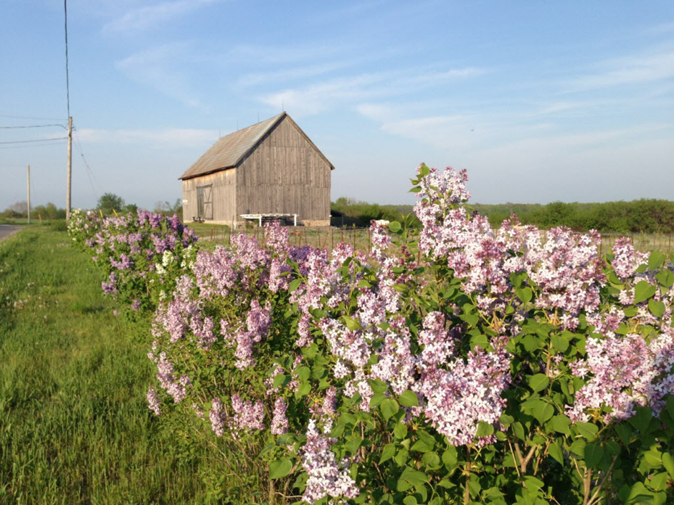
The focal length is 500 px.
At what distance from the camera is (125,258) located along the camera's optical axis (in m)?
7.50

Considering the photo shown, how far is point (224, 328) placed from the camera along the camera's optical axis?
12.0 ft

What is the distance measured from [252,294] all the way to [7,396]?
11.0 feet

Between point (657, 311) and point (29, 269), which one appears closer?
point (657, 311)

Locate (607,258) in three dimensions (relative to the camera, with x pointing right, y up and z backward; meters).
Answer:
(1.33, -0.03, -2.46)

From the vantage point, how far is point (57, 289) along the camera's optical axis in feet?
37.5

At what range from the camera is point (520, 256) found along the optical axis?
231cm

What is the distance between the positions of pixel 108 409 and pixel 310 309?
3508 mm

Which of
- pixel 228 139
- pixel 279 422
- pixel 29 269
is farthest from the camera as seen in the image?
pixel 228 139

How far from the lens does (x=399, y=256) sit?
9.00 feet

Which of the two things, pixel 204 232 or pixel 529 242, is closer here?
pixel 529 242

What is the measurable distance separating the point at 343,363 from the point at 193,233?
5.68 m

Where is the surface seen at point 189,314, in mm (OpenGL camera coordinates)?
(-1104, -462, -3773)

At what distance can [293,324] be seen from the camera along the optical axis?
134 inches

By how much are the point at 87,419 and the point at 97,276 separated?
31.1 feet

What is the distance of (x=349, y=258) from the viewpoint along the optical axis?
102 inches

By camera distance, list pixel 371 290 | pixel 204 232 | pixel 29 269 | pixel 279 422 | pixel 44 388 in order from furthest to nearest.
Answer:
pixel 204 232, pixel 29 269, pixel 44 388, pixel 279 422, pixel 371 290

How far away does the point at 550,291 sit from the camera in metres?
2.17

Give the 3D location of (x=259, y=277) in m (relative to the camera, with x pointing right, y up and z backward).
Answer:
(-0.58, -0.19, -3.77)

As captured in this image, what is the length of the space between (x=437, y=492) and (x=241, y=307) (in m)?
2.15

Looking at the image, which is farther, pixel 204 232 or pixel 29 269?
pixel 204 232

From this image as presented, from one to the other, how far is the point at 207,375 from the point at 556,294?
2.67 meters

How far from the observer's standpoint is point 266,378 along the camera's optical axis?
3.56 meters
